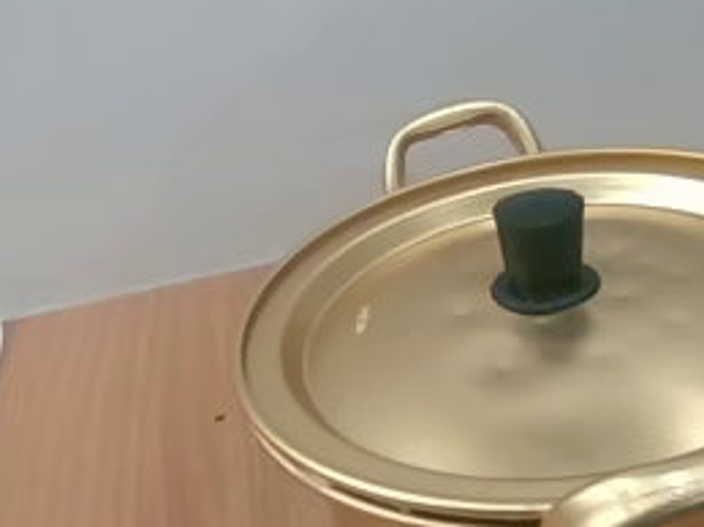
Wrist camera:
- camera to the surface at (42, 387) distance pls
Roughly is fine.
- about 45 centimetres
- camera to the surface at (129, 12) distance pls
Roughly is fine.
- about 44 centimetres
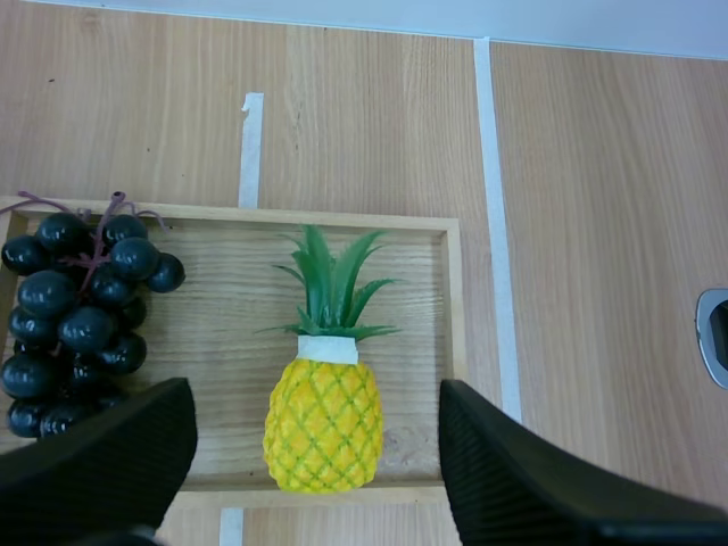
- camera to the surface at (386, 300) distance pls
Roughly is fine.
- about 27 centimetres
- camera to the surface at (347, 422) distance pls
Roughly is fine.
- about 20 centimetres
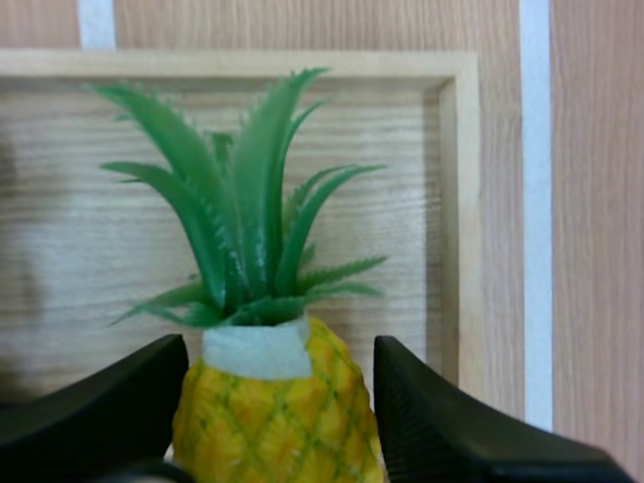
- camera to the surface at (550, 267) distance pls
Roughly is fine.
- about 16 centimetres
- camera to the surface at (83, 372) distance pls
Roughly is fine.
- about 14 centimetres
